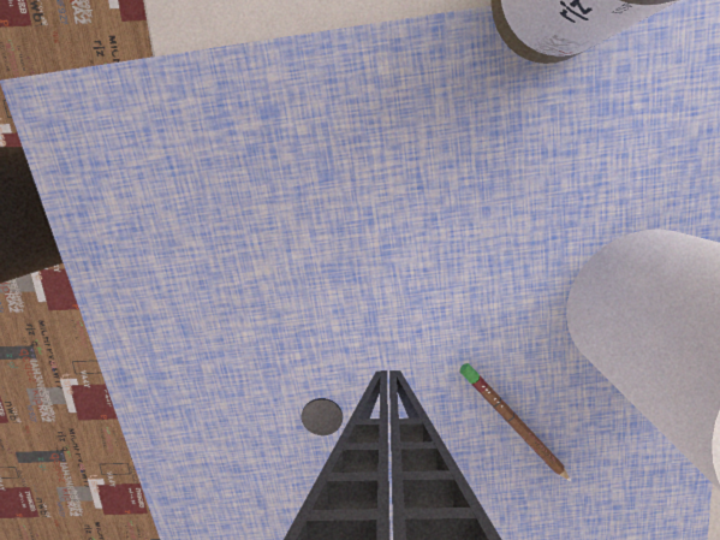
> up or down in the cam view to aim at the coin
down
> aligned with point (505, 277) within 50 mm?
no
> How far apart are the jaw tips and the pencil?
135 mm
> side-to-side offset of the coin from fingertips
left by 39 mm
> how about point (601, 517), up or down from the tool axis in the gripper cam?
down
